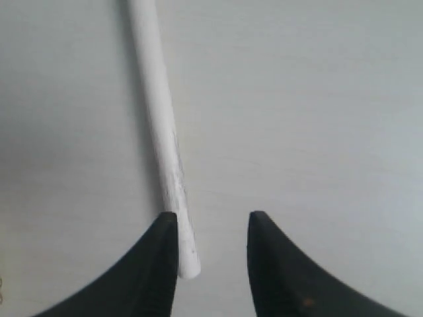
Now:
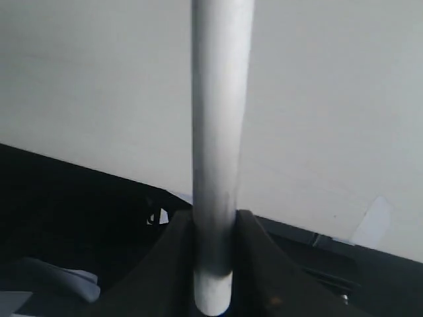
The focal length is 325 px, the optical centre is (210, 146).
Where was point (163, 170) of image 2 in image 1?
out of view
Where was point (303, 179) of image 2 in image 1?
out of view
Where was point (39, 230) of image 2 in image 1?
out of view
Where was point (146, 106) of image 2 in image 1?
out of view
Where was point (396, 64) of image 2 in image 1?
out of view
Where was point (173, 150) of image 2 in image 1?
out of view
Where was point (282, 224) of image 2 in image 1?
out of view
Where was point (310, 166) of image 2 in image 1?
out of view
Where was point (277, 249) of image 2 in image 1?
on the gripper
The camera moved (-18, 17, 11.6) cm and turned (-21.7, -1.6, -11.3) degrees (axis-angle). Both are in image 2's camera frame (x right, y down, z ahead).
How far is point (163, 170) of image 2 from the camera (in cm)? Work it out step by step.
In image 1: out of view, so can't triangulate
Depth by eye ≈ 23.1 cm
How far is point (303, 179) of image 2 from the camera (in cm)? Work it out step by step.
In image 1: out of view, so can't triangulate
Depth by eye ≈ 22.0 cm
